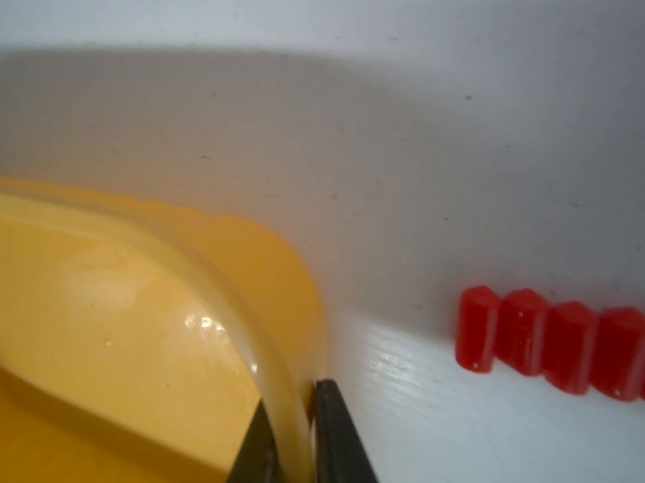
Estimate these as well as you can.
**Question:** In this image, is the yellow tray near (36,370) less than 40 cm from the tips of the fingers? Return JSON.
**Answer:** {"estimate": true}

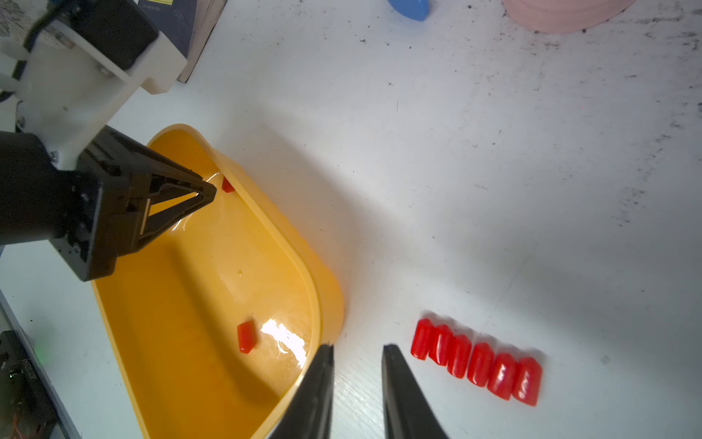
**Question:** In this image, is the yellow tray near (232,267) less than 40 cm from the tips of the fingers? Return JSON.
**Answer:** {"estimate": true}

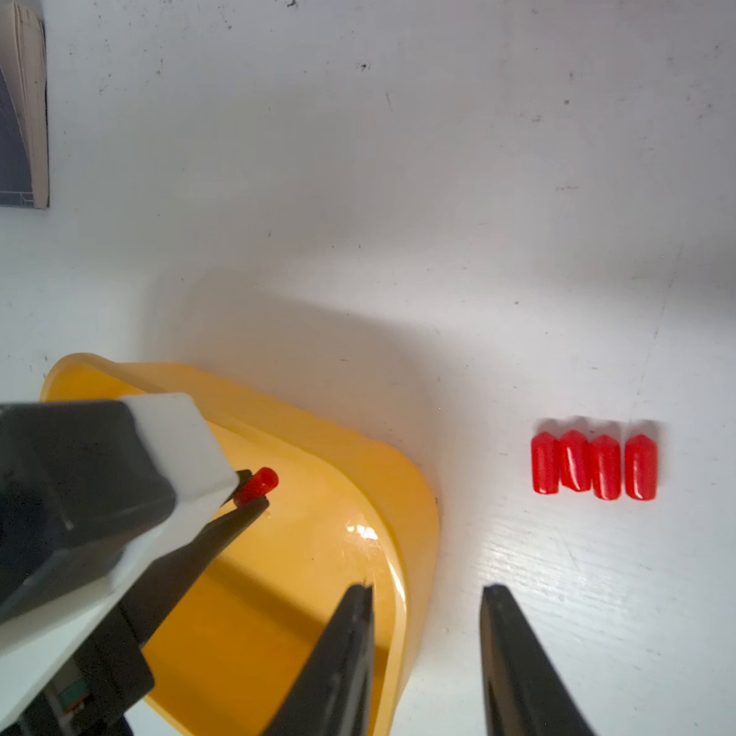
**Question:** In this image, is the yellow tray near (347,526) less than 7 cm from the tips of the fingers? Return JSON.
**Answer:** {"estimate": false}

